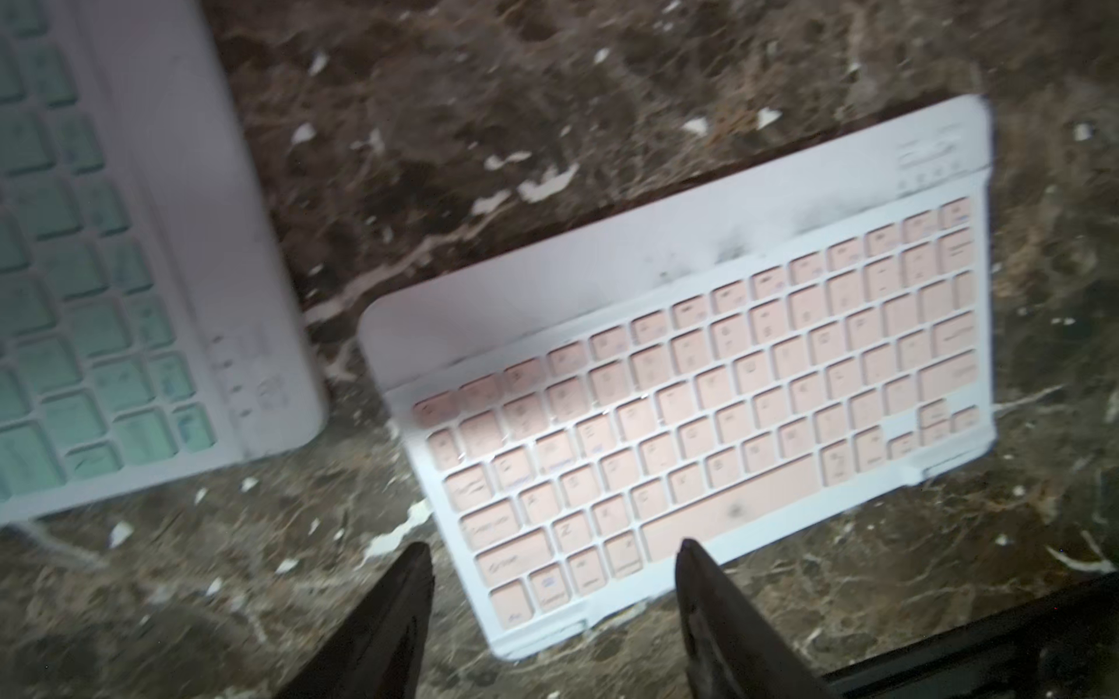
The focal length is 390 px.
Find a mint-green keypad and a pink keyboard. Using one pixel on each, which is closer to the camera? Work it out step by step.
Mint-green keypad: pixel (141, 433), depth ≈ 12.9 cm
Pink keyboard: pixel (635, 440), depth ≈ 16.2 cm
Comparison: 12.9 < 16.2
Answer: mint-green keypad
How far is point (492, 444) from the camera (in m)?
0.15
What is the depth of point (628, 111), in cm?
13.8
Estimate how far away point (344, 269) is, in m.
0.13
